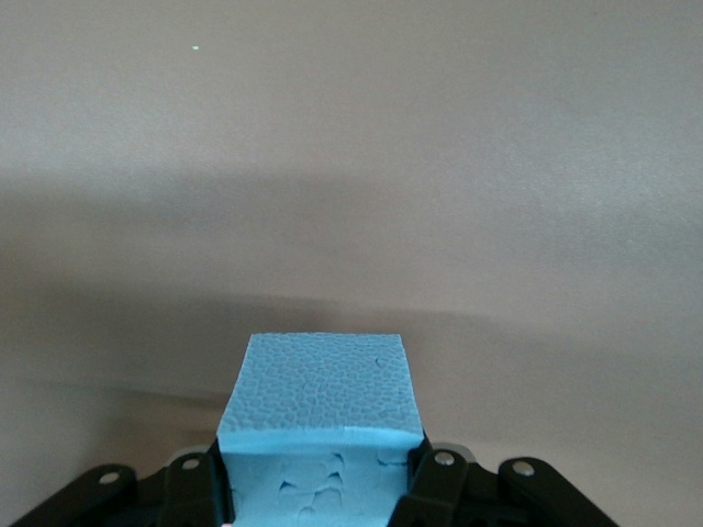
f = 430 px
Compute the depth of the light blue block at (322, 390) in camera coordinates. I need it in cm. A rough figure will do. 14
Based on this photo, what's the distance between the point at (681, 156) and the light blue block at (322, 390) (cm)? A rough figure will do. 21
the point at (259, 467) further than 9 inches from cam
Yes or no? No
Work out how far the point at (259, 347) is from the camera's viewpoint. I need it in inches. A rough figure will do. 6
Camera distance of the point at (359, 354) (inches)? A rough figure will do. 6
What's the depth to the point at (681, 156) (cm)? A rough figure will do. 21
